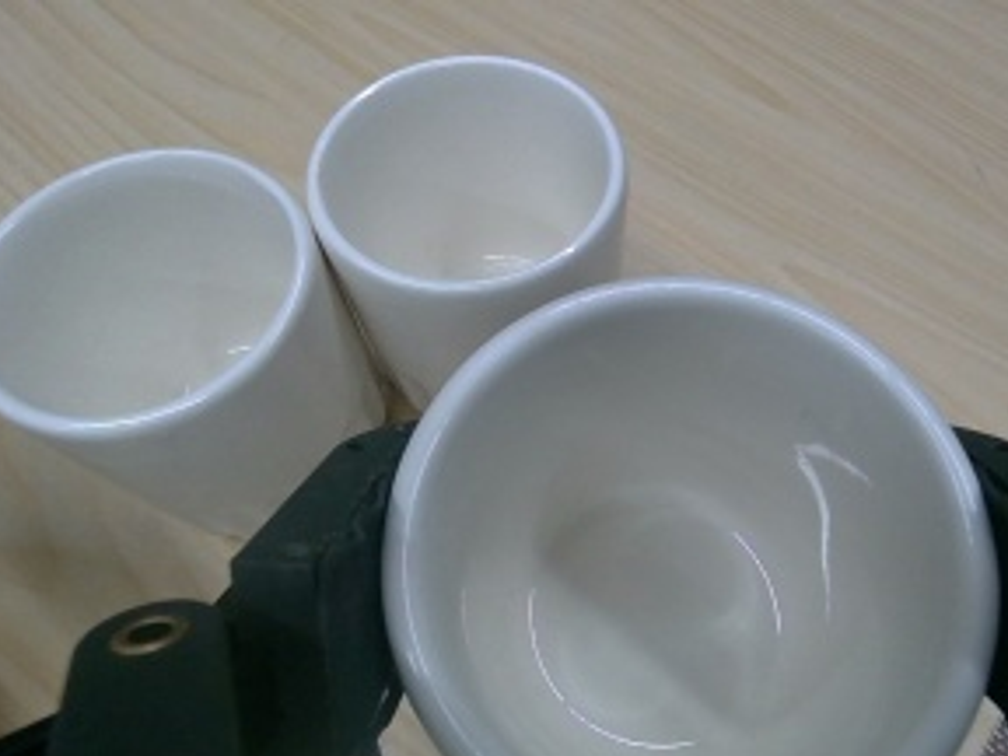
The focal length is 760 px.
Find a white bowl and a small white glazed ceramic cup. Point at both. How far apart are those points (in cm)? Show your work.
White bowl: pixel (691, 586), depth ≈ 10.4 cm
Small white glazed ceramic cup: pixel (155, 337), depth ≈ 17.5 cm
Gap in the image plane ≈ 12.3 cm
Depth gap = 17.5 - 10.4 = 7.1 cm
Straight-line distance = sqrt(gap in the image plane^2 + depth gap^2) = sqrt(12.3^2 + 7.1^2) = 14.2 cm
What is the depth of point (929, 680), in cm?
7.7
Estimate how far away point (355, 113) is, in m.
0.15
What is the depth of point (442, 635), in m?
0.08
